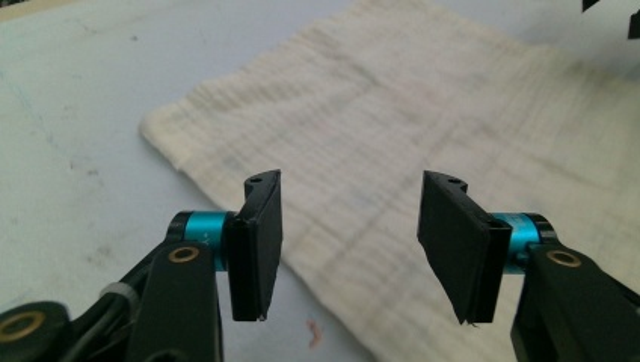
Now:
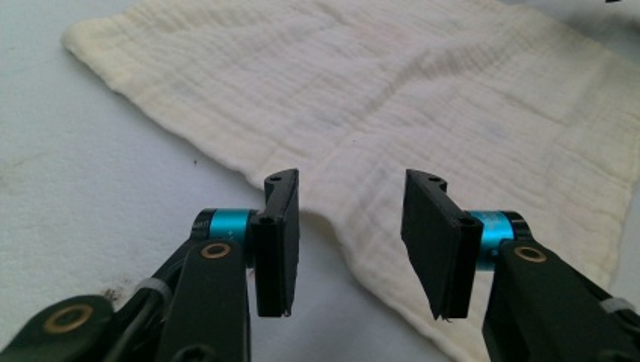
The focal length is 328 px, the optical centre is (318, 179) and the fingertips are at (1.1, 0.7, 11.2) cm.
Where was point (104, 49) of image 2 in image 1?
[171, 133]
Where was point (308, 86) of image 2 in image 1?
[347, 161]
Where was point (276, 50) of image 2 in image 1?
[319, 123]
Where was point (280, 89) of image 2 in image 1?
[321, 165]
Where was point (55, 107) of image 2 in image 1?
[133, 190]
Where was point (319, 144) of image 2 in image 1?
[353, 224]
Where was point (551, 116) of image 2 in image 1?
[598, 184]
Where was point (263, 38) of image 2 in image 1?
[307, 112]
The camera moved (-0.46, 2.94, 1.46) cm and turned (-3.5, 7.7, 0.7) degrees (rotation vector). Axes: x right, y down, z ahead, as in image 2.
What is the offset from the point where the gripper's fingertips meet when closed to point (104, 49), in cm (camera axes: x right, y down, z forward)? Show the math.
In image 1: (171, 133)
Lens distortion: small
Without the rotation = (171, 133) rotated by (3.5, -7.7, -0.7) degrees = (112, 110)
Disparity in y = 110 − 49 = 61 px
Pixels from centre = 110 − 179 = -69 px
Depth = (focal length × move down − pixels from centre × move ahead) ÷ disparity = (328 × 2.94 − (-69) × 1.46) ÷ 61 = (964.32 − (-100.74)) ÷ 61 = 1065.06 ÷ 61 = 17.5 cm
Right of the camera ≈ -11.6 cm
Down from the camera ≈ -7.0 cm
From the fingertips = (right, down, depth) − fingertips = (-11.6, -7.0, 17.5) − (1.1, 0.7, 11.2) = (-12.7, -7.7, 6.3) cm
Between the fingers? no
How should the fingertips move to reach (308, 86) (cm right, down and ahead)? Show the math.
In image 1: (347, 161)
Lens distortion: small
Without the rotation = (347, 161) rotated by (3.5, -7.7, -0.7) degrees = (303, 141)
Disparity in y = 141 − 86 = 55 px
Pixels from centre = 141 − 179 = -38 px
Depth = (focal length × move down − pixels from centre × move ahead) ÷ disparity = (328 × 2.94 − (-38) × 1.46) ÷ 55 = (964.32 − (-55.48)) ÷ 55 = 1019.8 ÷ 55 = 18.5 cm
Right of the camera = (x − centre x) × depth ÷ focal length = (308 − 318) × 18.5 ÷ 328 = -0.6 cm
Down from the camera = (y − centre y) × depth ÷ focal length = (86 − 179) × 18.5 ÷ 328 = -5.2 cm
From the fingertips = (right, down, depth) − fingertips = (-0.6, -5.2, 18.5) − (1.1, 0.7, 11.2) = (-1.7, -5.9, 7.3) cm
Between the fingers? no
